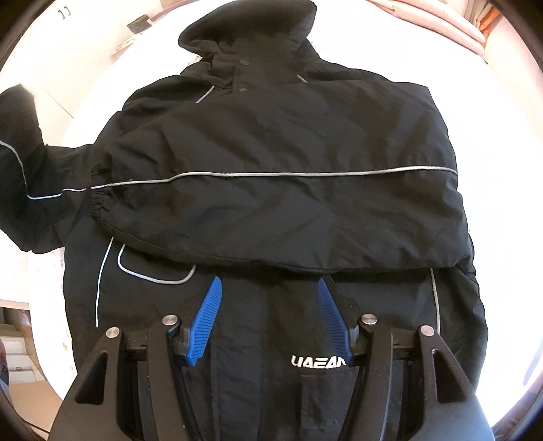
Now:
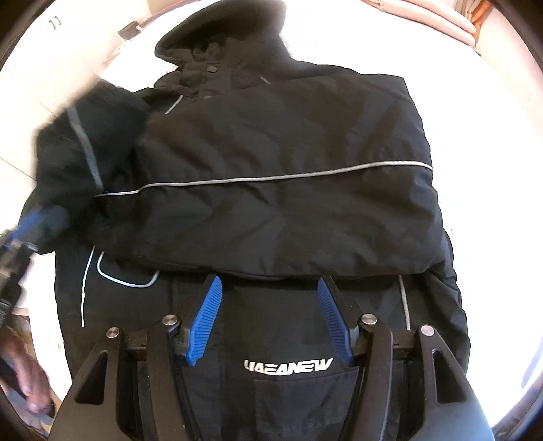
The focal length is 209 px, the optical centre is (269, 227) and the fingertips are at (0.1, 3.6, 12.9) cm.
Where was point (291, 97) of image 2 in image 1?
[333, 98]
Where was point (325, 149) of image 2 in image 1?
[368, 151]
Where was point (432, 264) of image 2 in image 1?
[461, 259]
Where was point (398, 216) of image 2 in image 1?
[434, 216]
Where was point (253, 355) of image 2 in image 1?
[302, 351]
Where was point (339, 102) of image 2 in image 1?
[377, 107]
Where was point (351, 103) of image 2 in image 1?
[388, 109]
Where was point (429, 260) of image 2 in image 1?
[459, 255]
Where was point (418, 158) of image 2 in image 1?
[448, 164]
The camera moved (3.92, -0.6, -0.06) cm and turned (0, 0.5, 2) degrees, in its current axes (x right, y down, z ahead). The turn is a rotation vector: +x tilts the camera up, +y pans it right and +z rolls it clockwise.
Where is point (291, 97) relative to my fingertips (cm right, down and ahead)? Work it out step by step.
In image 1: (333, 98)
Lens distortion: too large to triangulate
Estimated depth ≈ 19.6 cm
Right of the camera ≈ 2.4 cm
Down from the camera ≈ -14.3 cm
Offset = (right, down, depth) - fingertips = (2.4, -14.3, 19.6) - (0.1, 3.6, 12.9) = (2.3, -17.9, 6.7) cm
Between the fingers? no
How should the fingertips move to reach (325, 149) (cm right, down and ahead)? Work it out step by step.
In image 1: (368, 151)
Lens distortion: too large to triangulate
Estimated depth ≈ 17.2 cm
Right of the camera ≈ 5.0 cm
Down from the camera ≈ -6.9 cm
Offset = (right, down, depth) - fingertips = (5.0, -6.9, 17.2) - (0.1, 3.6, 12.9) = (4.9, -10.5, 4.3) cm
Between the fingers? no
